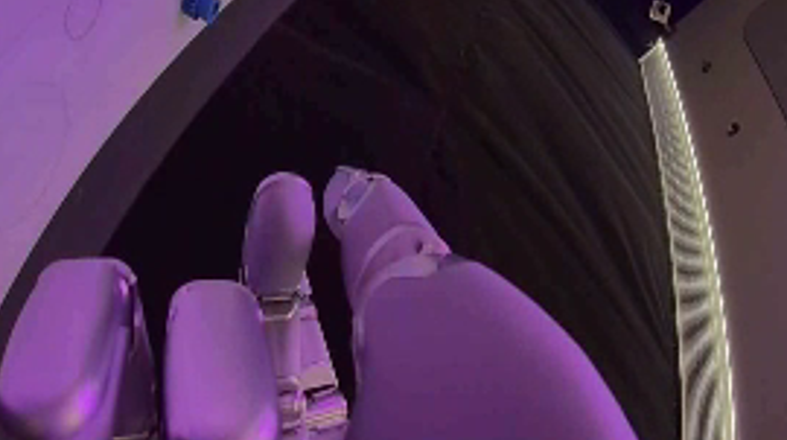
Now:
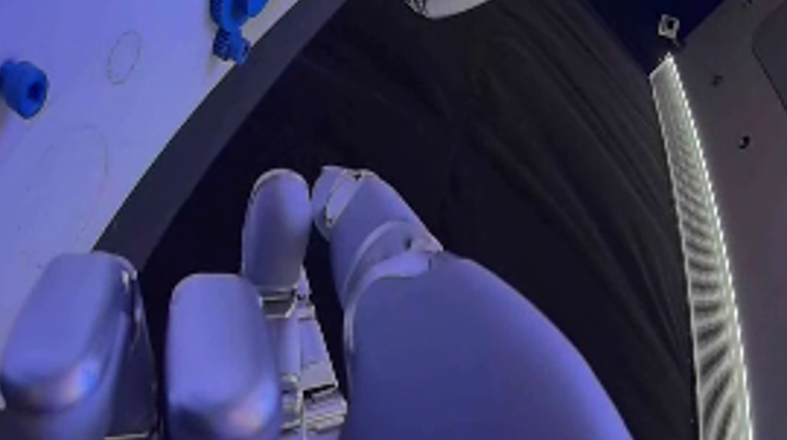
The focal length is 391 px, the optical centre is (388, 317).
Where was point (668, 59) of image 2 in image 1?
[659, 45]
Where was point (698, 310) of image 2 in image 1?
[683, 294]
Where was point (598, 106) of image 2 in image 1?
[587, 87]
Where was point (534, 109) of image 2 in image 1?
[522, 87]
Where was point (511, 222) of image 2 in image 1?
[496, 199]
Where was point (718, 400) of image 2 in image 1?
[700, 384]
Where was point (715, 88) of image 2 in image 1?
[705, 75]
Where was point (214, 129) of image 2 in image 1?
[186, 94]
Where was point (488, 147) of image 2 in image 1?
[473, 122]
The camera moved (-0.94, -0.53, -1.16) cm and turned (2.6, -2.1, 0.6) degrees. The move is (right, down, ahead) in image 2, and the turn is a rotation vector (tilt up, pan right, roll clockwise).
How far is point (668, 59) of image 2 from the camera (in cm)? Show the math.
Match in image 1: (659, 45)
Lens distortion: too large to triangulate
Depth by eye ≈ 223.0 cm
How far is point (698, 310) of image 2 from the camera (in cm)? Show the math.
Match in image 1: (683, 294)
Lens distortion: too large to triangulate
Depth by eye ≈ 165.0 cm
